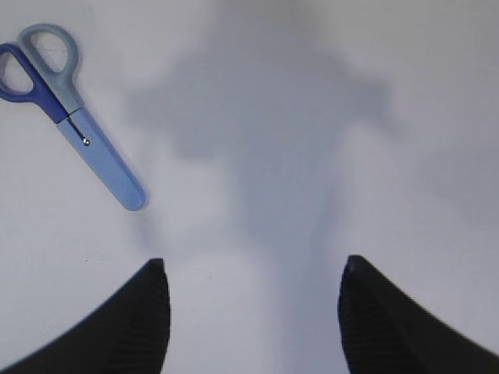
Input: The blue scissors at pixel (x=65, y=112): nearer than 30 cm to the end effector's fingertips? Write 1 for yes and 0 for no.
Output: 1
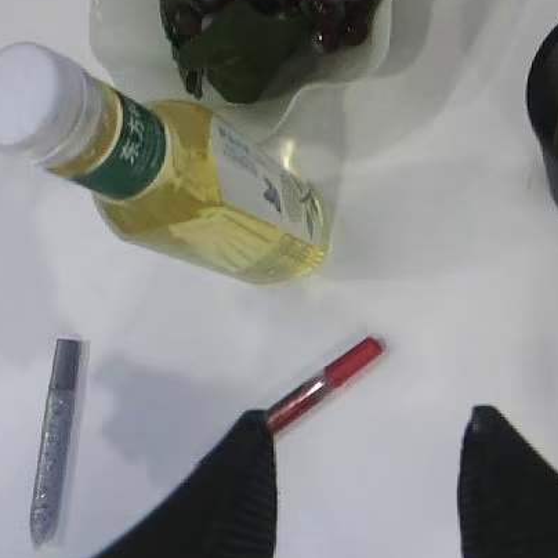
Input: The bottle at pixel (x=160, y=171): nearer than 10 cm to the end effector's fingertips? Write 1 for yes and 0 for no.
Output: 0
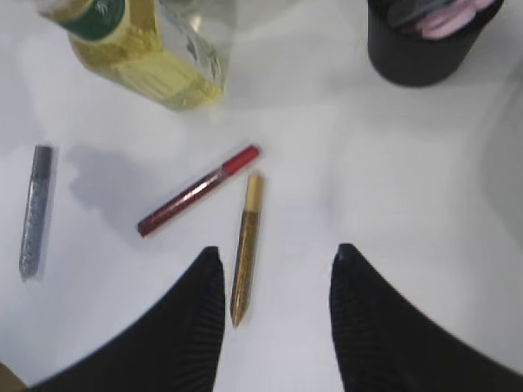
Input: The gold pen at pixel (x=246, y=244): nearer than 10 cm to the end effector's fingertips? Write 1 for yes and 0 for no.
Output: 0
